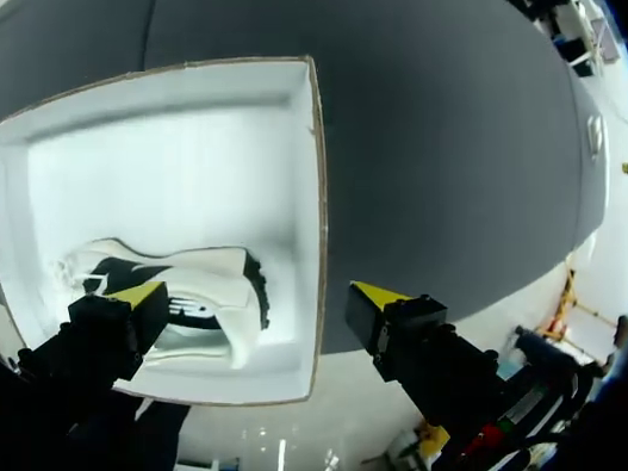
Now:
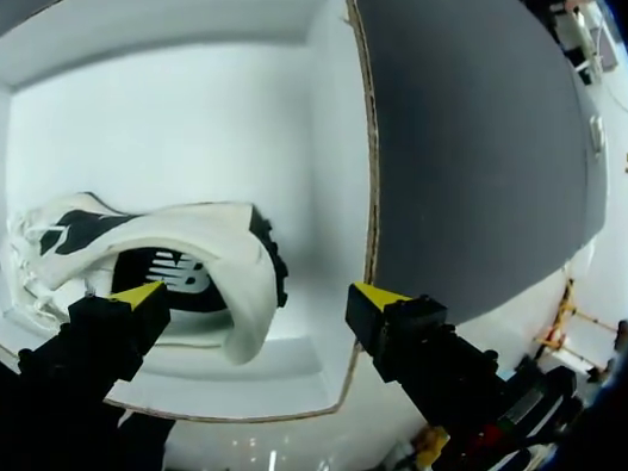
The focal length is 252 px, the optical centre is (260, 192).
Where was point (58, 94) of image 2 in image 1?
[73, 148]
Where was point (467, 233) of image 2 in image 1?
[435, 258]
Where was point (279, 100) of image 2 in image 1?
[265, 161]
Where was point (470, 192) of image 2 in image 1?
[439, 224]
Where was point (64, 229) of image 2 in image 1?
[104, 277]
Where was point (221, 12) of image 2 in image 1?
[210, 89]
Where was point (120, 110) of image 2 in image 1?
[133, 168]
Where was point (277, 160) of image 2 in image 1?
[264, 212]
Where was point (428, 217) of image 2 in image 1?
[395, 249]
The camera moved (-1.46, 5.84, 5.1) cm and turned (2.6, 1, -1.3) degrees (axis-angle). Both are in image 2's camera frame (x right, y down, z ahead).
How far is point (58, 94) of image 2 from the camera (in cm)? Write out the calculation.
Same point in image 1: (73, 148)
Lens distortion: too large to triangulate
Depth: about 19.6 cm
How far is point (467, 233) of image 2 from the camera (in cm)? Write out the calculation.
Same point in image 1: (435, 258)
Lens distortion: too large to triangulate
Depth: about 21.7 cm
